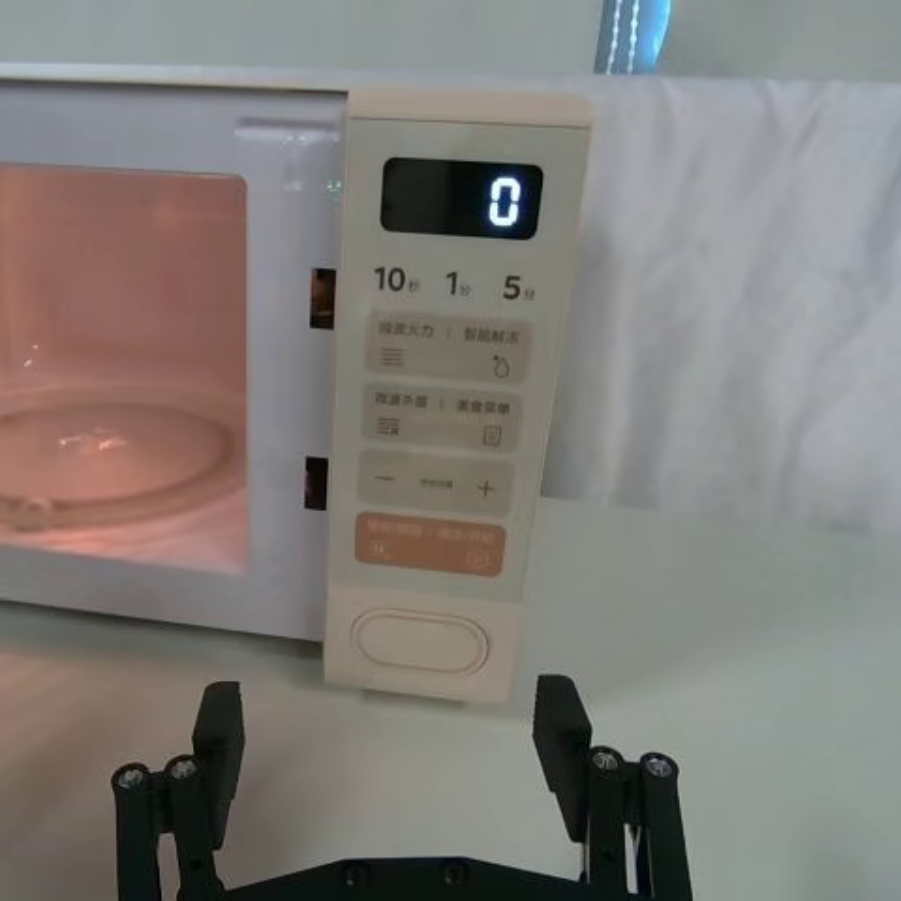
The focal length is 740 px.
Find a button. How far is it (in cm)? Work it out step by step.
Pixel: (406, 639)
Edge pixels: (351, 632), (487, 649)
Size in the image = sqrt((487 - 351)^2 + (649 - 632)^2) = 137 px
Physical size: about 5.6 cm
Depth = focal length * physical size / size in the image = 740 * 5.6 / 137 = 30.2 cm
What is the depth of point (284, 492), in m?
0.293
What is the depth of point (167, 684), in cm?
33.6
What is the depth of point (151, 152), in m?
0.254
